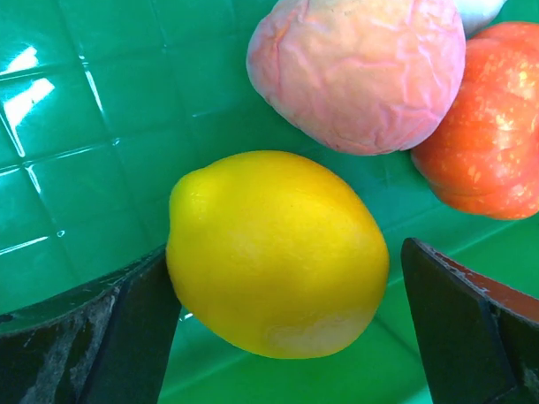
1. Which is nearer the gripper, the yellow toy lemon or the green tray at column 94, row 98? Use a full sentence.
Between the green tray and the yellow toy lemon, the closer to the fingers is the yellow toy lemon.
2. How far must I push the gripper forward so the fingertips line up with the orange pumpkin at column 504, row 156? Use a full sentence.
Looking down the gripper's axis, the fingertips are behind the orange pumpkin by 0.022 metres.
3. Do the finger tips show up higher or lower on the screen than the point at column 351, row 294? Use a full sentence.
In the camera image, the finger tips appear higher than the point at column 351, row 294.
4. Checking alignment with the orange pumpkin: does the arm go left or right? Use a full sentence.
The lateral correction needed for the orange pumpkin is to the right.
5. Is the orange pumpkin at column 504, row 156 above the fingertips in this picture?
Yes.
